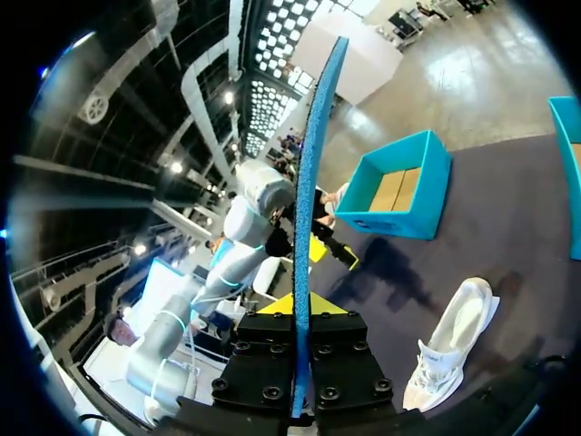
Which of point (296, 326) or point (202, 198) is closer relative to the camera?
point (296, 326)

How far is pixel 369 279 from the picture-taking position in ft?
1.896

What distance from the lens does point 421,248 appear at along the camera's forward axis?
45.4 centimetres

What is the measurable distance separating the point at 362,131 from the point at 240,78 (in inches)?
228.15

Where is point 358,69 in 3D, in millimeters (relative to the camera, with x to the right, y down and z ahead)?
(1548, -4356, 3948)

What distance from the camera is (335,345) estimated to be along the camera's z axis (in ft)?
0.226

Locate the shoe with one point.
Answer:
[449, 349]

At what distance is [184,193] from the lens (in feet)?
21.669

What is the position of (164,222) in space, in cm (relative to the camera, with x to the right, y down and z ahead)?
(-507.6, -1.6, 567.2)

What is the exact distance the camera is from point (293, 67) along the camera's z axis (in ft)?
17.012

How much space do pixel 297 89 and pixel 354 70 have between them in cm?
289.4

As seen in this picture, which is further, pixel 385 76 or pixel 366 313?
pixel 385 76

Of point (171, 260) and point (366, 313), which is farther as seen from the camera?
point (171, 260)

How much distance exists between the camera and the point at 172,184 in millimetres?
5753

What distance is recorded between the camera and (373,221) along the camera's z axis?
22.06 inches

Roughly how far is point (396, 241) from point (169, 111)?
611.2 centimetres

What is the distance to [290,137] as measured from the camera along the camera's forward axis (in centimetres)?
702.9

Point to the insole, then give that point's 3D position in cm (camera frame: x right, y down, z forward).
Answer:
(313,173), at (0.4, -2.0, 7.5)

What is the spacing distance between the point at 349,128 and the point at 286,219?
5.391 m
